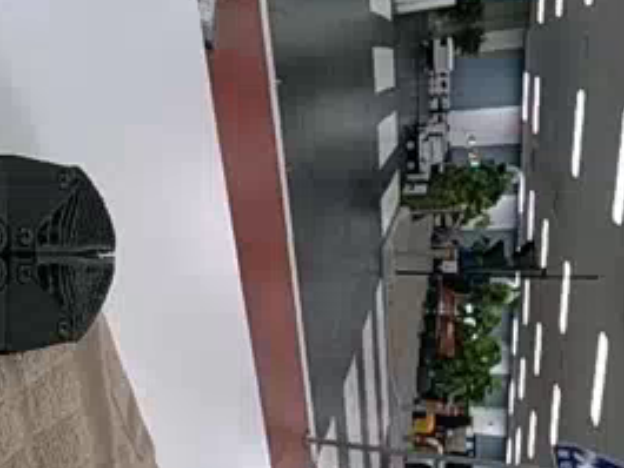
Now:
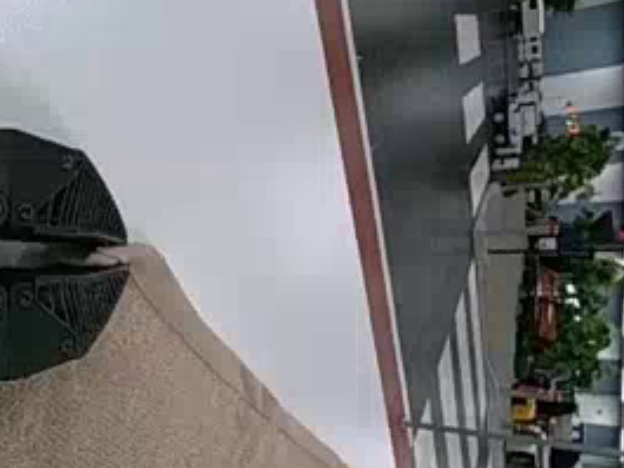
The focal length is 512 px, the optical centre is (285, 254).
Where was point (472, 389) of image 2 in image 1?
[376, 405]
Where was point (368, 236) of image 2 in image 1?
[280, 255]
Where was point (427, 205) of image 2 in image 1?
[338, 227]
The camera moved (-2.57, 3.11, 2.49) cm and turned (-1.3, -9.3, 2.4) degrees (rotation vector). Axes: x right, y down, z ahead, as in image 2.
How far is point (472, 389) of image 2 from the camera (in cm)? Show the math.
In image 1: (376, 405)
Lens distortion: small
Without the rotation = (376, 405) rotated by (1.3, 9.3, -2.4) degrees = (471, 393)
Disparity in y = 393 - 389 = 4 px, too small to triangulate
Depth by eye ≈ 530.0 cm
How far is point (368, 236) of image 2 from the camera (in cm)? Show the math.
In image 1: (280, 255)
Lens distortion: small
Without the rotation = (280, 255) rotated by (1.3, 9.3, -2.4) degrees = (364, 242)
Disparity in y = 242 - 236 = 6 px, too small to triangulate
Depth by eye ≈ 290.6 cm
